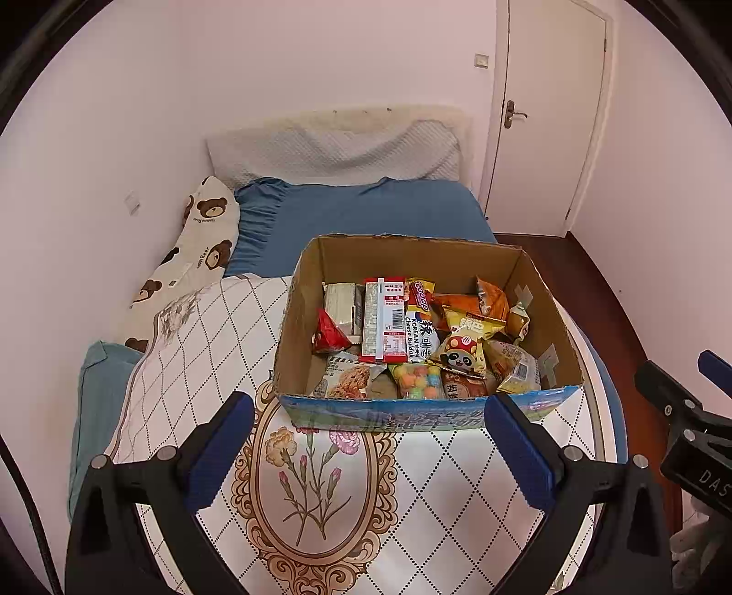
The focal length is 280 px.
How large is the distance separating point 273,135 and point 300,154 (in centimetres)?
20.3

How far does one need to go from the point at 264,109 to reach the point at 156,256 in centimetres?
99.3

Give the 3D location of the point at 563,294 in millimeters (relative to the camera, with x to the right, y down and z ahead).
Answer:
(1308, -72, 1487)

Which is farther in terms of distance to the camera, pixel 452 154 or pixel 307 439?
pixel 452 154

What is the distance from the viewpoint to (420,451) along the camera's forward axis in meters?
0.306

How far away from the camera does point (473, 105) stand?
1.202 m

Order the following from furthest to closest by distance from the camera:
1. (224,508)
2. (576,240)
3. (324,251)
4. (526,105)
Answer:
(576,240)
(526,105)
(324,251)
(224,508)

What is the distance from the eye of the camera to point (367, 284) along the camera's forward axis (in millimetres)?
422

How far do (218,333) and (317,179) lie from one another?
52.71 inches

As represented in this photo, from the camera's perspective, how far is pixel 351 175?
4.916 ft

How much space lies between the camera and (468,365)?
335 millimetres

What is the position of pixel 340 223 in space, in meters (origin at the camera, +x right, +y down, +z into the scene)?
(-0.106, -0.378, 1.246)

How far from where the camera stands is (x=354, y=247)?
0.417 m

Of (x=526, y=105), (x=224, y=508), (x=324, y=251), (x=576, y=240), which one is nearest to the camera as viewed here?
(x=224, y=508)

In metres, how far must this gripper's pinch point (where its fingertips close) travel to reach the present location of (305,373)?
0.230

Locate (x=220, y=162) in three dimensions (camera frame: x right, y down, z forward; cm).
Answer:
(-89.0, -89.4, 141.8)

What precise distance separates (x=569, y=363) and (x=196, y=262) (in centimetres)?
129.8

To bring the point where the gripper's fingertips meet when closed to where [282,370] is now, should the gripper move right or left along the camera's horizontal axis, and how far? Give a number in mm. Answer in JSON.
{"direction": "left", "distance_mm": 82}

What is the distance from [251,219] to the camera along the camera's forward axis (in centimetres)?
131.8

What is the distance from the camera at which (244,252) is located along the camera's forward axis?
3.819 feet

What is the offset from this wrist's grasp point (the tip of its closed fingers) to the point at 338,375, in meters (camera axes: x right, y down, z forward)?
(-0.030, 0.051, 0.204)

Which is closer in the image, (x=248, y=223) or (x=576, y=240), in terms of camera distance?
(x=248, y=223)

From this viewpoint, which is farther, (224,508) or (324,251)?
(324,251)

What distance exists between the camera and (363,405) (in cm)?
24.9

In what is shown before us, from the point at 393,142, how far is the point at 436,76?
480 millimetres

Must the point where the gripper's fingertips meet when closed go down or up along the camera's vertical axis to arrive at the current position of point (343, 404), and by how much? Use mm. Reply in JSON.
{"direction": "down", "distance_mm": 58}

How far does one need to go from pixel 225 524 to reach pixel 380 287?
41.6 centimetres
